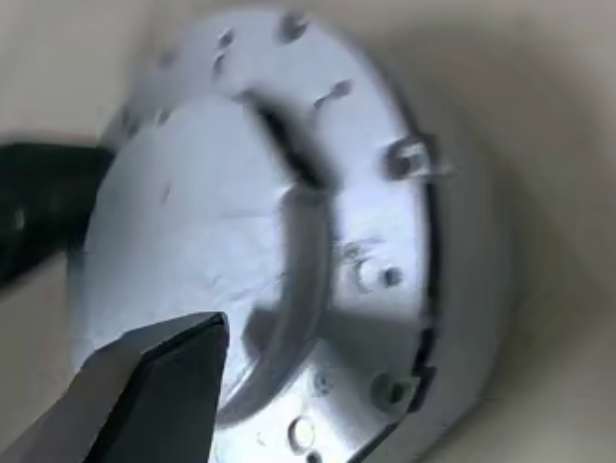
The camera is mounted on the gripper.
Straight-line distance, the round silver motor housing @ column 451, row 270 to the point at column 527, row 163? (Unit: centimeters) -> 3.0 centimeters
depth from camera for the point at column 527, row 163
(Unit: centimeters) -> 12.6 centimeters
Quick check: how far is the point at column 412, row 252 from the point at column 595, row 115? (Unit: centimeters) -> 4.2 centimeters
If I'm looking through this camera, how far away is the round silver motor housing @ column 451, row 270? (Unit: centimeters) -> 10.9 centimeters
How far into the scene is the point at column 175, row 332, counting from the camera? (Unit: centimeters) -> 8.7 centimeters
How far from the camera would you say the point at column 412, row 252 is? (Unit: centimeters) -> 10.6 centimeters
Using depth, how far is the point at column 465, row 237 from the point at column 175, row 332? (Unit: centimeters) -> 4.9 centimeters
